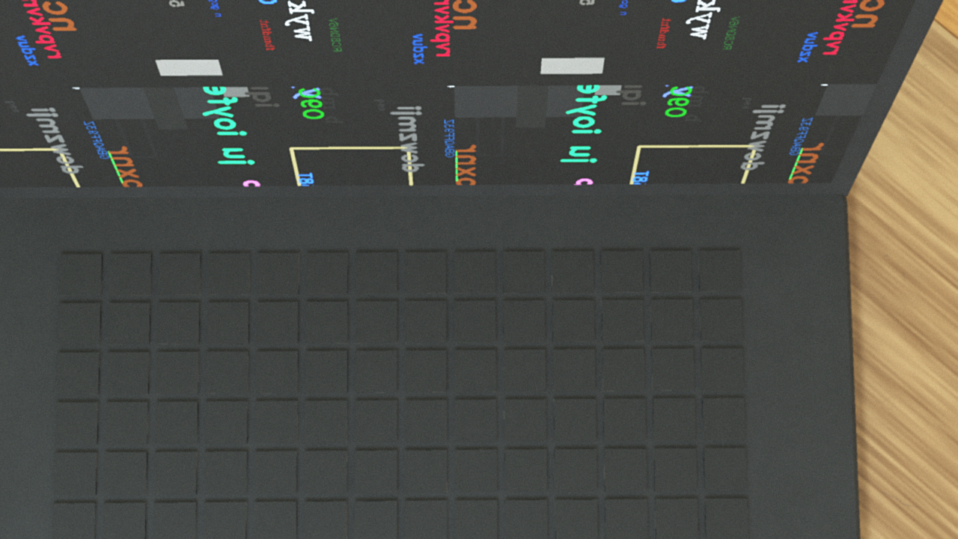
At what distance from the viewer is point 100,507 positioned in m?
0.511

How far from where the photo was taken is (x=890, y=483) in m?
0.526

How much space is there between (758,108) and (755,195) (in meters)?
0.061

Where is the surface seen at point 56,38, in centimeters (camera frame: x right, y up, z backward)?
(-13.6, 7.4, -43.4)

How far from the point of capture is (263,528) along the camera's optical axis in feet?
1.672

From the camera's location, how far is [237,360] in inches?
20.35

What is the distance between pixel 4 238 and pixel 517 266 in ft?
0.653

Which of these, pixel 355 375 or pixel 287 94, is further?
pixel 355 375

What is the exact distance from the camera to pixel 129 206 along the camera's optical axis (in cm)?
52.5

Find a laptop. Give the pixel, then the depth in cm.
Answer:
(435,266), 52.2 cm

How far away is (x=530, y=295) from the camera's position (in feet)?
1.712

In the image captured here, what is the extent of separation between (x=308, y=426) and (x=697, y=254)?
16.4cm

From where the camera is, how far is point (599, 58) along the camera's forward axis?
17.54 inches

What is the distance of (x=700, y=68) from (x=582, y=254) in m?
0.100

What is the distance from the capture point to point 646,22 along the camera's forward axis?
1.406 ft

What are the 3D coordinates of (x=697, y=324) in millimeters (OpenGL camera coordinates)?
(85, -21, -521)

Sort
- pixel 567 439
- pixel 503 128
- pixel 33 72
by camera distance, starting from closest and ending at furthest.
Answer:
pixel 33 72 → pixel 503 128 → pixel 567 439

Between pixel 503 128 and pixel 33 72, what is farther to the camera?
pixel 503 128
